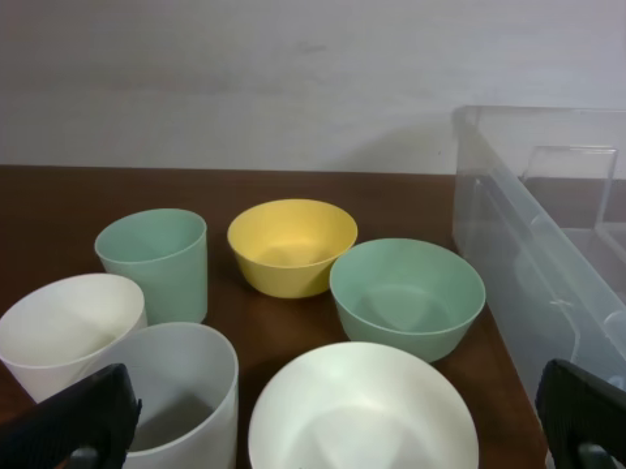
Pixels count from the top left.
Aligning the TCP with the yellow bowl seen at x=290, y=235 requires a shift to the left.
Lining the jaws up with the white bowl seen at x=359, y=409 requires a translation of 1.2 cm to the right and 15.0 cm down.
I need to move sideways to line up with the container seen at x=408, y=291, and the move is 6.1 cm to the right.
Along the camera's viewing axis, the white bowl seen at x=359, y=409 is 27.5 cm out.
